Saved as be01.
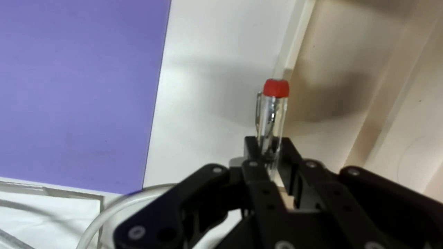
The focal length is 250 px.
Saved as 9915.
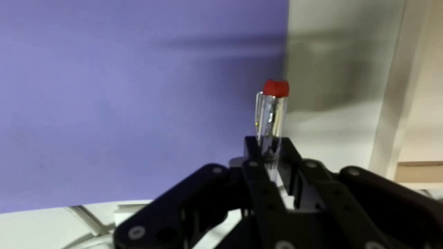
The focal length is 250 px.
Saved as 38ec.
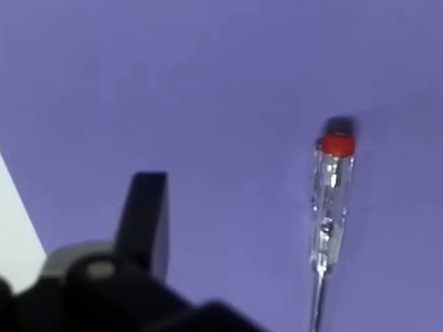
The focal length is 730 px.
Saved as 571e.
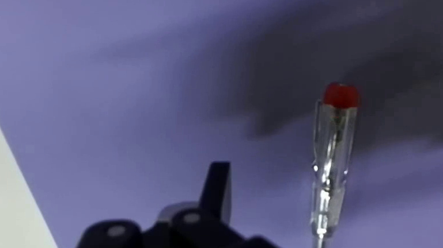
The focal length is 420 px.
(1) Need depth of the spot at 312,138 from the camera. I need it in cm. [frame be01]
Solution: About 21.4 cm
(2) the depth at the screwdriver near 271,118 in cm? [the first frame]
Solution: About 15.1 cm
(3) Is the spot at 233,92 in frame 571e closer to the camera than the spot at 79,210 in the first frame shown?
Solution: Yes
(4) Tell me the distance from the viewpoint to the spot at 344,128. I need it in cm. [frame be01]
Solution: About 21.2 cm
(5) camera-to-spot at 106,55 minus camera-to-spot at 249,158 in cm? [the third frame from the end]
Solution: About 5.3 cm
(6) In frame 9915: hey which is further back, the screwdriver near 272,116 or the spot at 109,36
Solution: The spot at 109,36
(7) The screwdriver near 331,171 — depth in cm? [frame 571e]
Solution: About 18.5 cm
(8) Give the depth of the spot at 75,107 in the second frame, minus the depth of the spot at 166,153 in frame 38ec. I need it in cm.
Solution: -14.3 cm
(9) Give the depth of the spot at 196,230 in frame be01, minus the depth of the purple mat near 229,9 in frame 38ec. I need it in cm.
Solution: -22.1 cm
